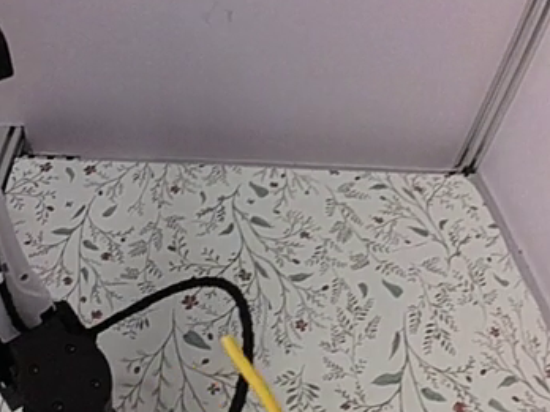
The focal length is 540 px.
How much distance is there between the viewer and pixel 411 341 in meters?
0.60

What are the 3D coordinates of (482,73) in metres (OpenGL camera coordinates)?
(0.323, 0.205, -0.777)

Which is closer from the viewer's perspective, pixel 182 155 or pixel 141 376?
pixel 141 376

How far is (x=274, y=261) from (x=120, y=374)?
0.23m

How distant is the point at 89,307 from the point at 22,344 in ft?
0.90

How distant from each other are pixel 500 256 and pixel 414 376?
0.26 m

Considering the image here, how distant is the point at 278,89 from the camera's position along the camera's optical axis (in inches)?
29.92

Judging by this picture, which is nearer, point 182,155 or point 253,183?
point 253,183

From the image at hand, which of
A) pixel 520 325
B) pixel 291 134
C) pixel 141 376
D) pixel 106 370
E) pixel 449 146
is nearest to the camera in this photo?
pixel 106 370

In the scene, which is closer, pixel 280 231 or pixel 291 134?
pixel 280 231

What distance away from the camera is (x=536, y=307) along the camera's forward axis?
2.177ft

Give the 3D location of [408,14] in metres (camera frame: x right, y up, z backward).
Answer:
(0.183, 0.263, -0.694)

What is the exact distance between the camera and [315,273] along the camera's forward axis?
25.59 inches

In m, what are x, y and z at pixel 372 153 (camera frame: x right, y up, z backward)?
(0.160, 0.085, -0.873)

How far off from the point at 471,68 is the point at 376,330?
1.415ft

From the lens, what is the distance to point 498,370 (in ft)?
1.92

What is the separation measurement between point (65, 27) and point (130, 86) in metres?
0.13

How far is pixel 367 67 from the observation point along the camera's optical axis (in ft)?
2.46

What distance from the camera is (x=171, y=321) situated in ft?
1.87

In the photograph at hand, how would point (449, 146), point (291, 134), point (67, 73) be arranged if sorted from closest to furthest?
point (67, 73), point (291, 134), point (449, 146)

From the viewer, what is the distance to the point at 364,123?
2.699 ft

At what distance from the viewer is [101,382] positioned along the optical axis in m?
0.30

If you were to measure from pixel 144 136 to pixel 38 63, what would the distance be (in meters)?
0.20
